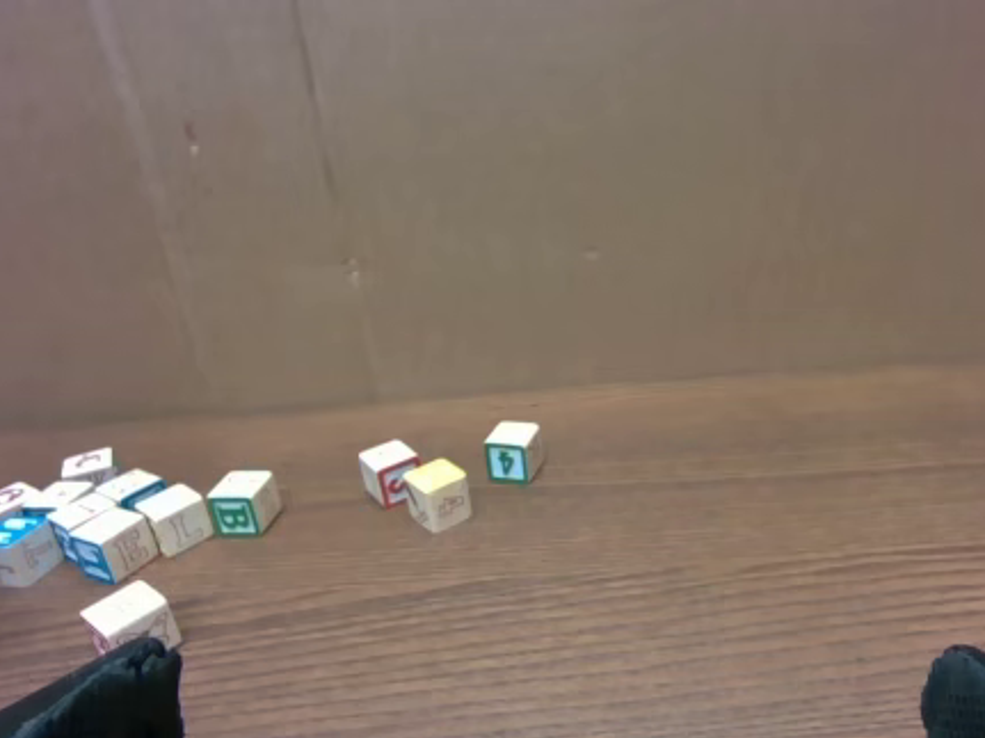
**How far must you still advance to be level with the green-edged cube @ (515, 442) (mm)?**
364

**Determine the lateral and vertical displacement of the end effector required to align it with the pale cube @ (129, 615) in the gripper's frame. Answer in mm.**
left 218, down 170

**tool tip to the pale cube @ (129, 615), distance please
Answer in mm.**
348

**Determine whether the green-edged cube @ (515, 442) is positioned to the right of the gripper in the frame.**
No

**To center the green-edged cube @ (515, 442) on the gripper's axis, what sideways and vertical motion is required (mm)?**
left 40, down 153

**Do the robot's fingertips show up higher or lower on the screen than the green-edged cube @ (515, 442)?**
Lower

